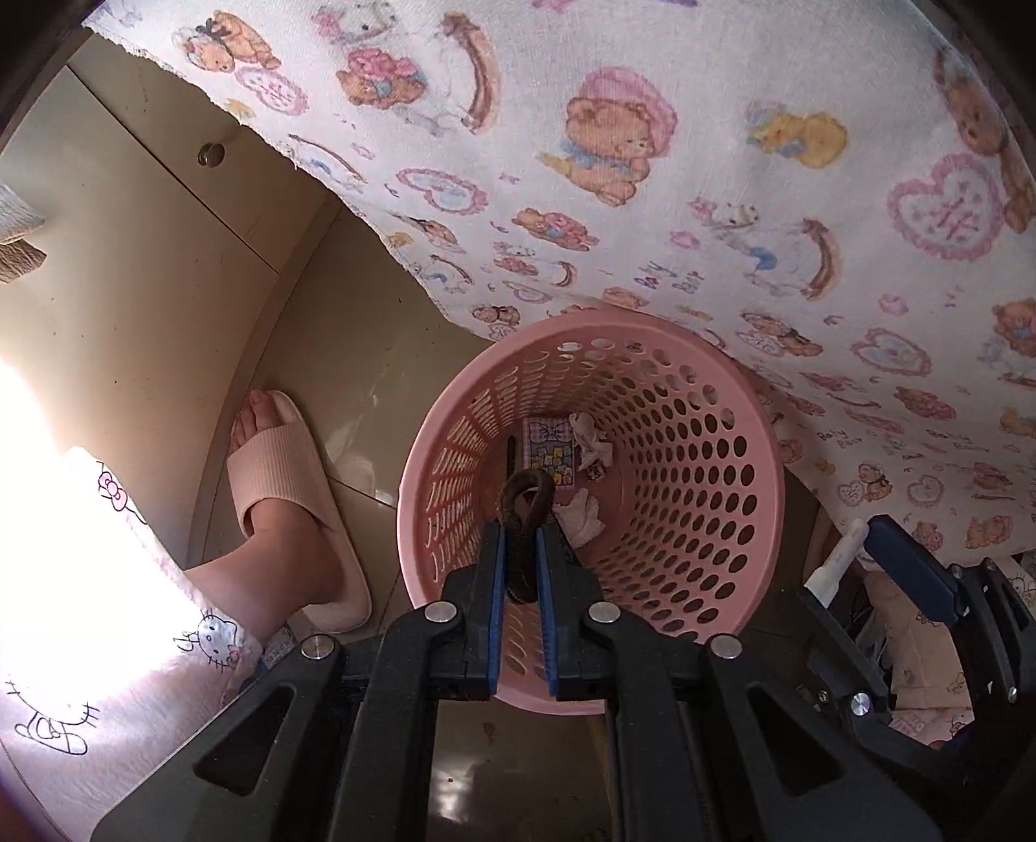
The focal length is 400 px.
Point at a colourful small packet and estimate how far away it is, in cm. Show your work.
Location: (551, 449)
Edges: (523, 453), (576, 452)
Size in pixels = √((576 - 523)² + (453 - 452)²) = 53 px
Real size ≈ 5.4 cm
Depth = focal length · real size / size in pixels = 400 · 5.4 / 53 = 40.8 cm
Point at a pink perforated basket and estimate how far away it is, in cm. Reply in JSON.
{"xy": [744, 467], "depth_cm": 24.4}
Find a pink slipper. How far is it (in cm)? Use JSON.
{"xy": [284, 479], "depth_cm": 33.1}
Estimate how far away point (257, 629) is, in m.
0.21
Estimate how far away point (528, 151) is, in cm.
8.5
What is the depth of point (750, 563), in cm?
22.7
